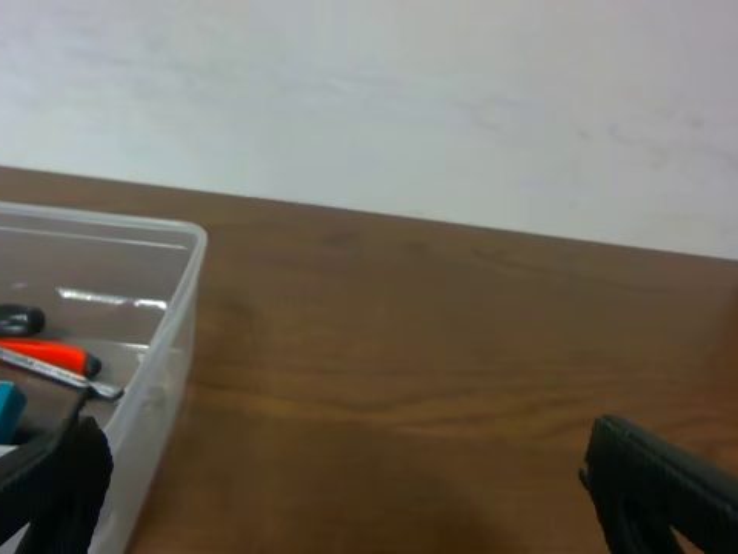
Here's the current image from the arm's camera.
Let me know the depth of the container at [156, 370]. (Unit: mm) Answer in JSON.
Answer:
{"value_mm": 215}
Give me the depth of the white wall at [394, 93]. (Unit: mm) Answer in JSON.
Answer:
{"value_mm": 546}
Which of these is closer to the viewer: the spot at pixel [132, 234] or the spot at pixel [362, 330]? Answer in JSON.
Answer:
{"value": "spot at pixel [132, 234]"}
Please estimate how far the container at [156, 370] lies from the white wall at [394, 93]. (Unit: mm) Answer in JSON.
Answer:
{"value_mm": 427}
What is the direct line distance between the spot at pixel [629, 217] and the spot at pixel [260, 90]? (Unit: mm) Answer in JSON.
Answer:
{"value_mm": 471}
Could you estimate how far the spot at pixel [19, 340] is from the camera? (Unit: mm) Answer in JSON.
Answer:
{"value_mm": 316}
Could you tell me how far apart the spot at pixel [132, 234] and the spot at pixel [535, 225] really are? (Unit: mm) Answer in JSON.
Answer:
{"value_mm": 489}
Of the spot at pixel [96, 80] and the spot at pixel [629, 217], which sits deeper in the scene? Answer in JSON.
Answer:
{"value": "spot at pixel [629, 217]"}
